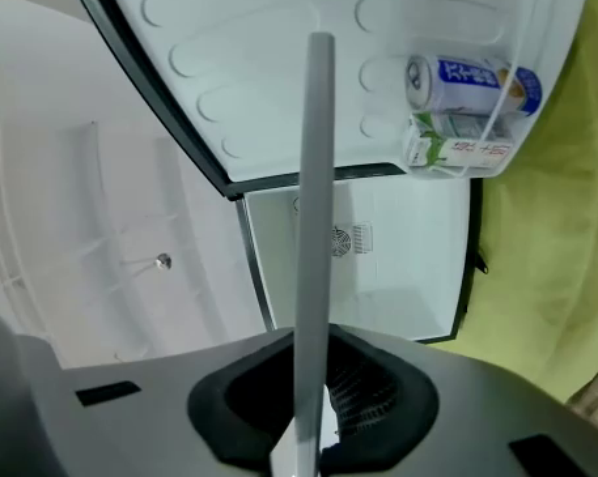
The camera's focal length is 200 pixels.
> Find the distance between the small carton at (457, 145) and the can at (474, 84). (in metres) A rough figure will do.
Estimated: 0.07 m.
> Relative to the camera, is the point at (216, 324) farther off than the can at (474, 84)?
yes
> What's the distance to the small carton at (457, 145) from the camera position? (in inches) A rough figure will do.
Roughly 6 in.
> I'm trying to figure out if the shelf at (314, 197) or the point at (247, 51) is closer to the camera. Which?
The closer one is the shelf at (314, 197).
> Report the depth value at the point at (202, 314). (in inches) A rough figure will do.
Roughly 111 in.
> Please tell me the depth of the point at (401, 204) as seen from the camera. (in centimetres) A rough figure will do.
Maybe 48 cm.
